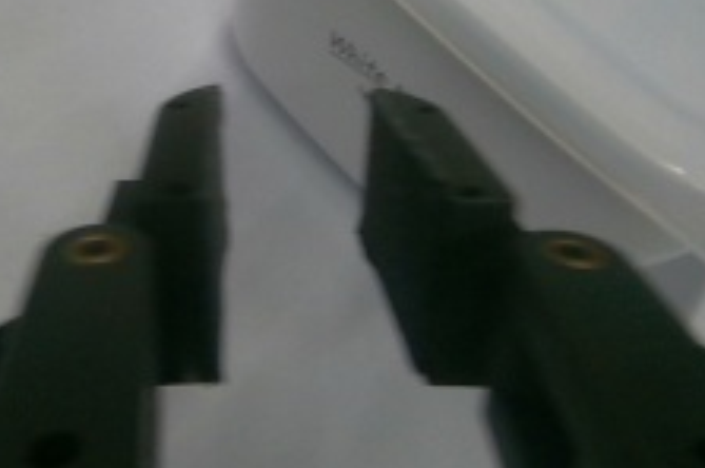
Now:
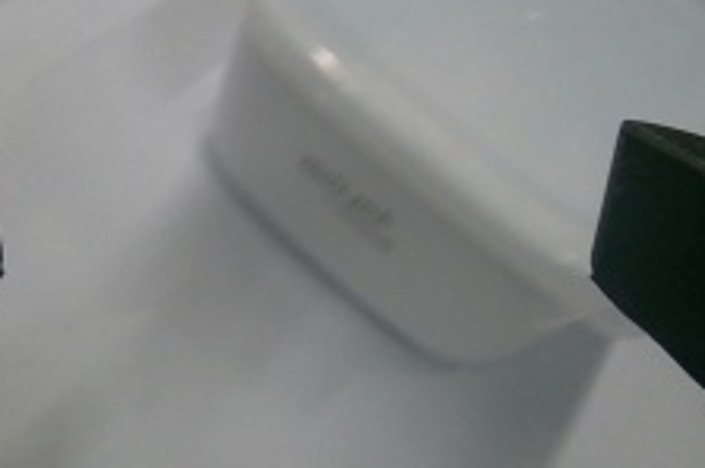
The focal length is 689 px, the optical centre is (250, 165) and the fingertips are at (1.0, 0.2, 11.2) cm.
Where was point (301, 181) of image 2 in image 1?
[329, 66]
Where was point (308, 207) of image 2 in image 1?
[339, 106]
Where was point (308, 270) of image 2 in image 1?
[337, 181]
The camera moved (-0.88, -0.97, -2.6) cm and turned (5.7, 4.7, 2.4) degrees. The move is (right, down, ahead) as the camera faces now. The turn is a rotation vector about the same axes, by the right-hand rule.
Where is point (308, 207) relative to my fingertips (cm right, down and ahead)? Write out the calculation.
Same point in image 1: (339, 106)
Lens distortion: small
Without the rotation = (339, 106) rotated by (-5.7, -4.7, -2.4) degrees = (281, 172)
Disparity in y = 172 - 207 = -35 px
Pixels from centre = 172 - 165 = 7 px
Depth = (focal length · move down - pixels from centre · move ahead) / disparity = (689 · (-0.97) - 7 · (-2.6)) / (-35) = (-668.33 - (-18.2)) / (-35) = -650.13 / (-35) = 18.6 cm
Right of the camera = (x - centre x) · depth / focal length = (308 - 250) · 18.6 / 689 = 1.6 cm
Down from the camera = (y - centre y) · depth / focal length = (207 - 165) · 18.6 / 689 = 1.1 cm
Offset = (right, down, depth) - fingertips = (1.6, 1.1, 18.6) - (1.0, 0.2, 11.2) = (0.6, 0.9, 7.4) cm
Would the fingertips close on that exact spot? no
